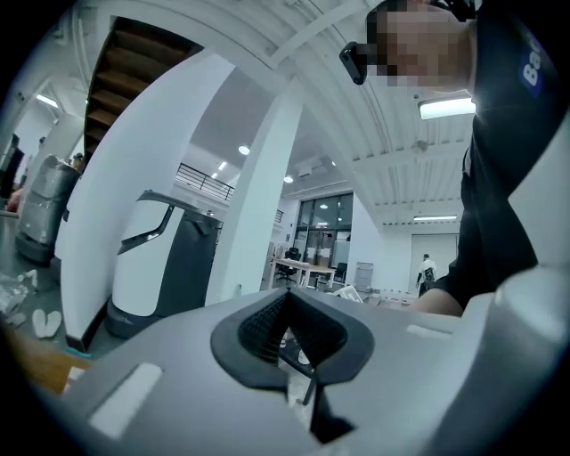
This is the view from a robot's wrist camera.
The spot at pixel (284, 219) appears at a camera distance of 8.00 m.
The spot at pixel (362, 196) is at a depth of 2.65 m.
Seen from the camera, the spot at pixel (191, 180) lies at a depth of 5.07 m.
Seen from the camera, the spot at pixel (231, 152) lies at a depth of 5.46 m.
